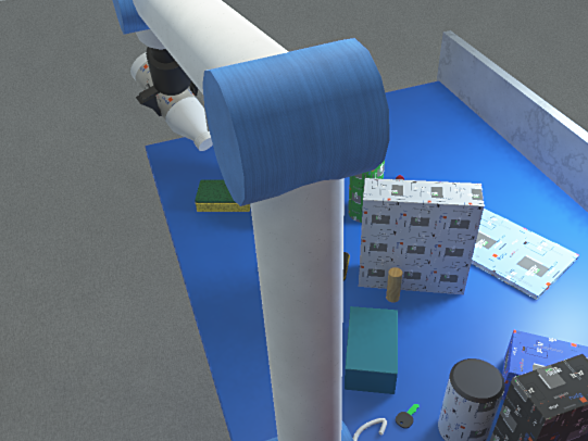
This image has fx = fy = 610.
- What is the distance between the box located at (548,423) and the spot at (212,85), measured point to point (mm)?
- 513 mm
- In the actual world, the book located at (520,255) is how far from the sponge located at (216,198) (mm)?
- 569 mm
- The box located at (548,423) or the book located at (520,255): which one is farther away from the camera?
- The book
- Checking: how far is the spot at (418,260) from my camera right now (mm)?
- 984 mm
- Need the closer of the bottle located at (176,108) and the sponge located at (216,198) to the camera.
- The bottle
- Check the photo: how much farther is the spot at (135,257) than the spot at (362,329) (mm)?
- 1482 mm
